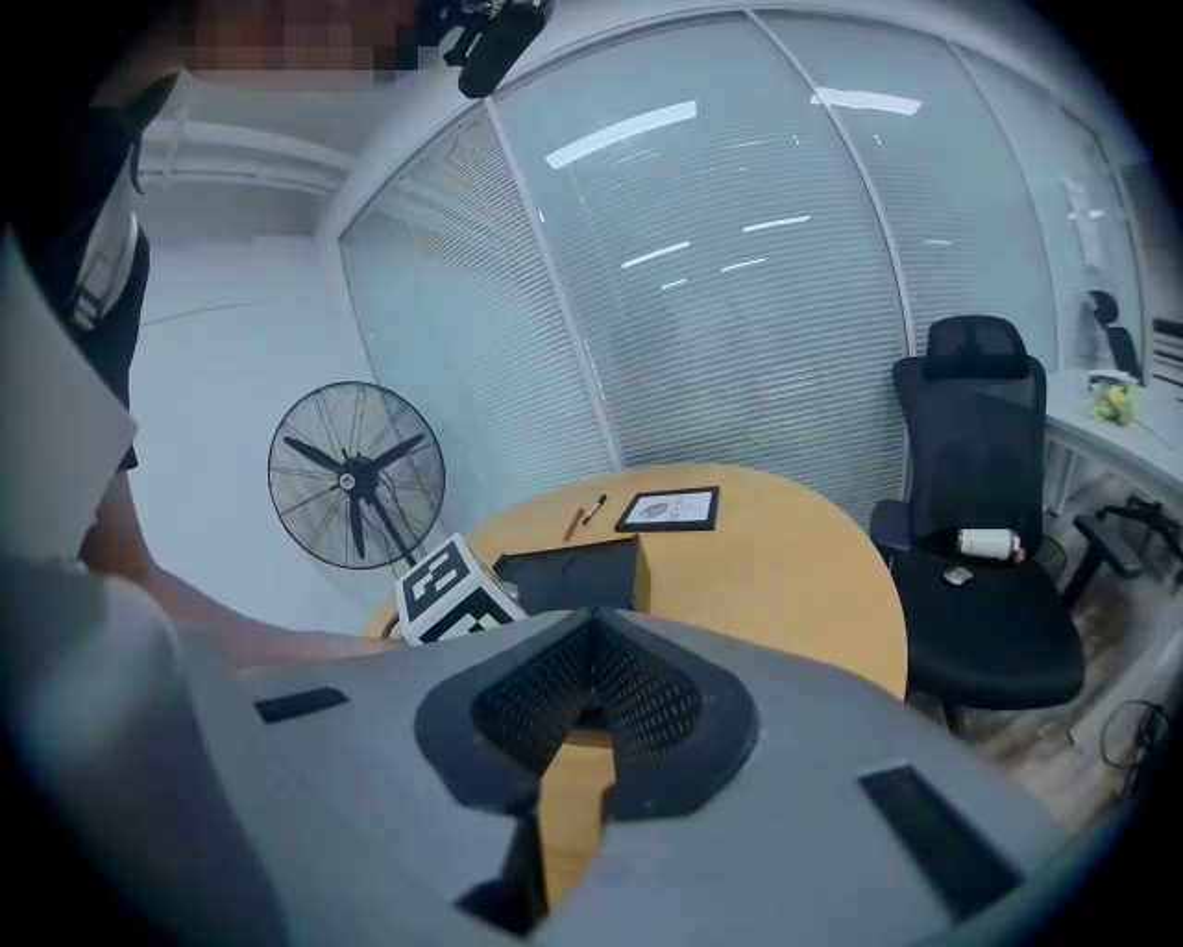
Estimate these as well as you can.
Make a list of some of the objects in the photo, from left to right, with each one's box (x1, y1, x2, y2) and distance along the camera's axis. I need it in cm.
- white marker cube: [397, 535, 525, 646], 15.0 cm
- black box: [494, 536, 651, 614], 35.4 cm

